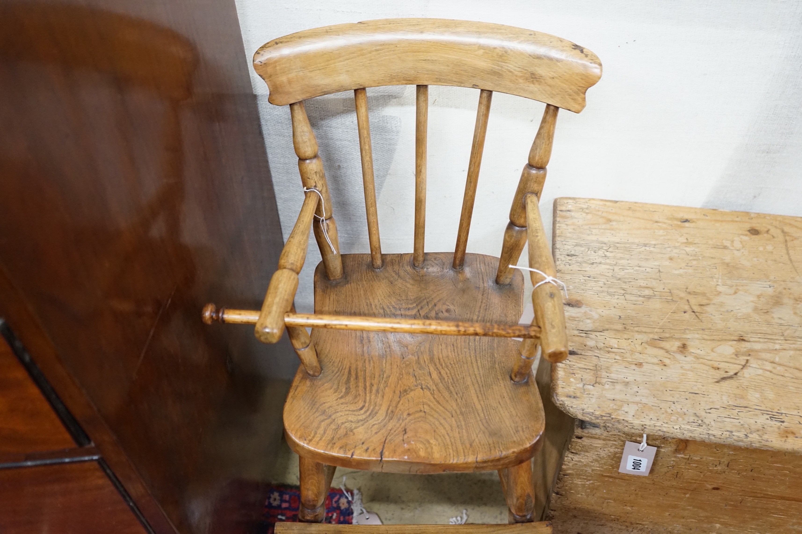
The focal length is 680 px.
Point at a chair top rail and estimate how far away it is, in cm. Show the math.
Pixel: (426, 59)
Endpoints: (253, 57), (600, 64)
Apparent size = √((600 − 253)² + (64 − 57)²) = 347 px
Physical size ≈ 38.3 cm
Distance from the camera = focal length × physical size ÷ apparent size = 680 × 38.3 ÷ 347 = 75.1 cm
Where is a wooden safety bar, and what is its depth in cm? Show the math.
Pixel: (374, 323)
Endpoints: (203, 314), (540, 333)
Apparent size = √((540 − 203)² + (333 − 314)²) = 338 px
Physical size ≈ 33.9 cm
Distance from the camera = focal length × physical size ÷ apparent size = 680 × 33.9 ÷ 338 = 68.2 cm
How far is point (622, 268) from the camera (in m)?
0.91
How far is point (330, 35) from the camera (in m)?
0.74
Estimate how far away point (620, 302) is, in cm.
87.0
